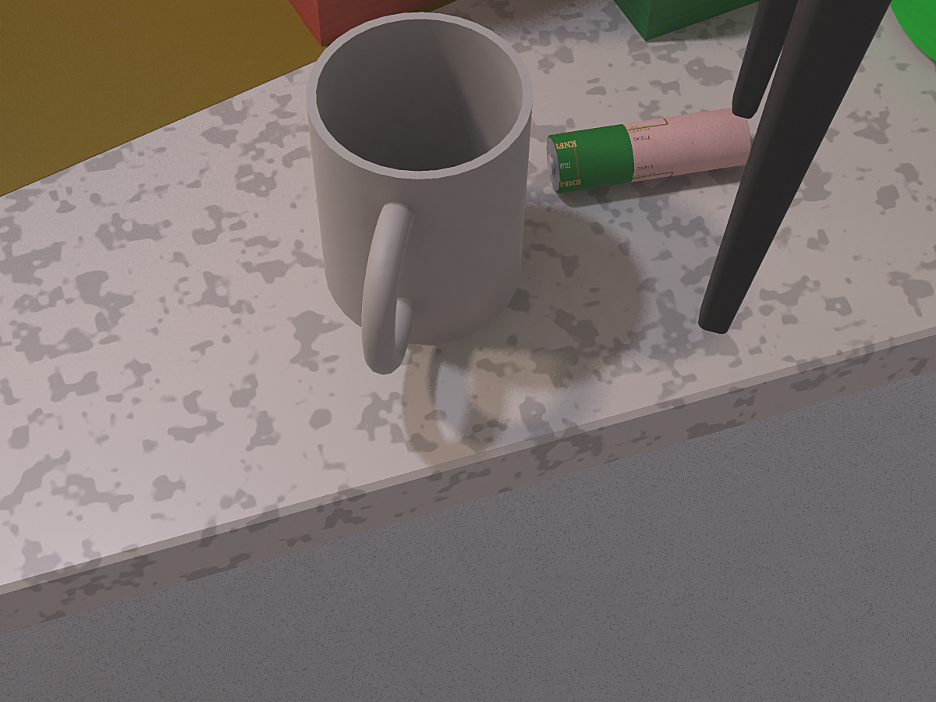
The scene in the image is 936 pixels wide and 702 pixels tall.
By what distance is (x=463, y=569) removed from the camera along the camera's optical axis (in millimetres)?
1425

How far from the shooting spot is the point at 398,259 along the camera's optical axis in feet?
1.417

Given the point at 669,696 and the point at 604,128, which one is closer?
the point at 604,128

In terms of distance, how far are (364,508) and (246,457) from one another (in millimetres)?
41

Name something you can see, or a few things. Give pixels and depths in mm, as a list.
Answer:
- battery (647,150): 526 mm

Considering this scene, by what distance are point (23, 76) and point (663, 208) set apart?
0.245m

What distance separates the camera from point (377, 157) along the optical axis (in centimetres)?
51.5

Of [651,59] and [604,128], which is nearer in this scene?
[604,128]

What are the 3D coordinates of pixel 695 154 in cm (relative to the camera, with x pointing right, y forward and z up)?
(8.0, 53.0, 6.9)

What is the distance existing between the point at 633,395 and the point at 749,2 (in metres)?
0.191

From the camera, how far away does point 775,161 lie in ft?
0.788

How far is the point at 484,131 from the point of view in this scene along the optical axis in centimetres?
49.9

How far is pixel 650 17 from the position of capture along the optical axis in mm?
571

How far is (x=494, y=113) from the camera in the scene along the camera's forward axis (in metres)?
0.487

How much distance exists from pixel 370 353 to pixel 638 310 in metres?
0.111

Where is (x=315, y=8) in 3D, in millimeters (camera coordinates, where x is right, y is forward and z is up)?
(-57, 564, 129)

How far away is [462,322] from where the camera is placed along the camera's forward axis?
49.6cm

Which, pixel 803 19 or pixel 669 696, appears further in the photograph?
pixel 669 696
